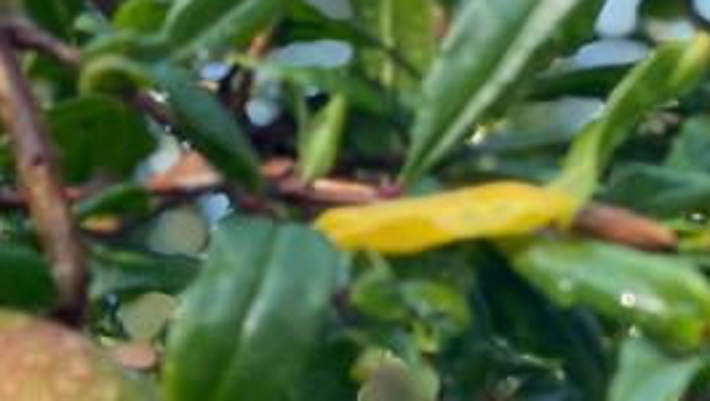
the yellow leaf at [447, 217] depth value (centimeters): 59.5
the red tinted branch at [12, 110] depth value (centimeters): 61.1
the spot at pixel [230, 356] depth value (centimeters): 58.3
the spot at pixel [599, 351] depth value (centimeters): 68.8
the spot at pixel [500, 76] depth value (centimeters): 62.1
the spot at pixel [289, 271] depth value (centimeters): 58.1
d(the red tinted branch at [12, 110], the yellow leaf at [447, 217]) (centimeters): 6.1
